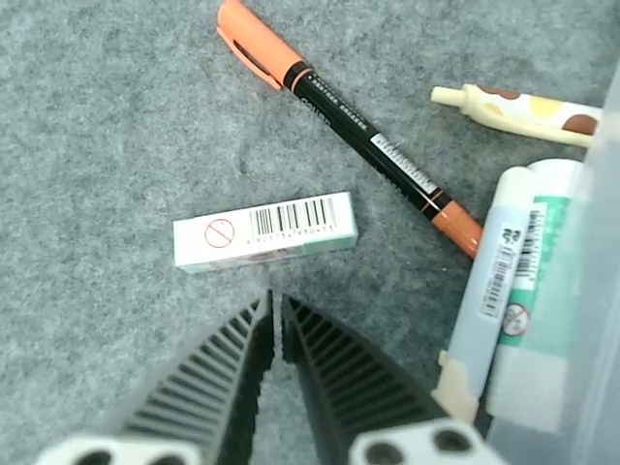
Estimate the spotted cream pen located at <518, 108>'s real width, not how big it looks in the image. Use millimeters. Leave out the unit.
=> 12
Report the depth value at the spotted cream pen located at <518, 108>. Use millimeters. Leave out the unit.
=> 151
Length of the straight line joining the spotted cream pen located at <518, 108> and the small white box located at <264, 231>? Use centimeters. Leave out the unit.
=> 9.6
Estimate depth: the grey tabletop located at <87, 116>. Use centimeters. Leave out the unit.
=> 17.2
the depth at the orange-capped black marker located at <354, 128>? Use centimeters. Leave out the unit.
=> 15.4
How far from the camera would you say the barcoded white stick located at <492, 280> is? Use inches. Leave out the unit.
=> 5.1
